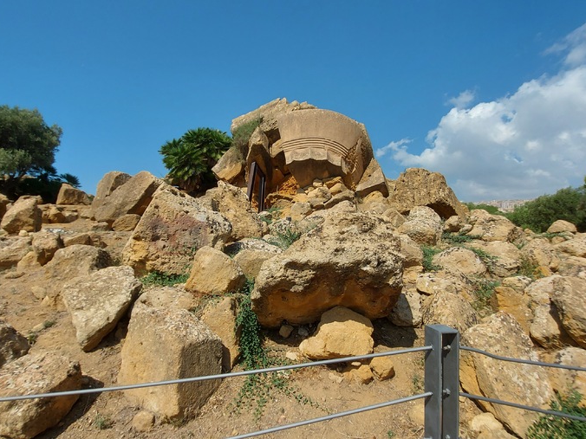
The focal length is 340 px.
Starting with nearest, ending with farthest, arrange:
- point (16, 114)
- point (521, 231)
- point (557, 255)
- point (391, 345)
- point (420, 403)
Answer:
point (420, 403), point (391, 345), point (557, 255), point (521, 231), point (16, 114)

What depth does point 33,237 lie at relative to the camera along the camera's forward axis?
5817 mm

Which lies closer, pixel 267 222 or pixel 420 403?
pixel 420 403

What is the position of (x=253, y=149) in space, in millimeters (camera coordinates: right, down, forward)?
(-1307, -2301, 11248)

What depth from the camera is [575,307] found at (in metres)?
3.38

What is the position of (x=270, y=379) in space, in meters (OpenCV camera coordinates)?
(-0.21, 1.52, 3.26)

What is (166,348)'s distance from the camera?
286cm

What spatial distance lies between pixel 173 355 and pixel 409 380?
7.25 ft

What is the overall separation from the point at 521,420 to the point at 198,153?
14.3 metres

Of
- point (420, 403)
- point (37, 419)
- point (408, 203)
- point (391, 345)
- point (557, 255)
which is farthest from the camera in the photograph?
point (408, 203)

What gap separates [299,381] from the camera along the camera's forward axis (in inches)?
129

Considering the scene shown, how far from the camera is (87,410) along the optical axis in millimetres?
2830

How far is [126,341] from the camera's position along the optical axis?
315cm

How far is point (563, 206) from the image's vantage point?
49.5 feet

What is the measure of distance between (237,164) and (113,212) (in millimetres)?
5321

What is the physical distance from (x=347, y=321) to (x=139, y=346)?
1966 mm

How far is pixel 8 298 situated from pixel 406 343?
197 inches

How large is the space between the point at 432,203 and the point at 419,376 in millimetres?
6374

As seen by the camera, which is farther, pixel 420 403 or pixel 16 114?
pixel 16 114

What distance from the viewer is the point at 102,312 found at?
11.6 feet

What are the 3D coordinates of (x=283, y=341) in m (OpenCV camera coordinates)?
(-0.10, 1.32, 3.72)

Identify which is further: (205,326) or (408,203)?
(408,203)

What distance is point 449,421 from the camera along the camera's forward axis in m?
1.78
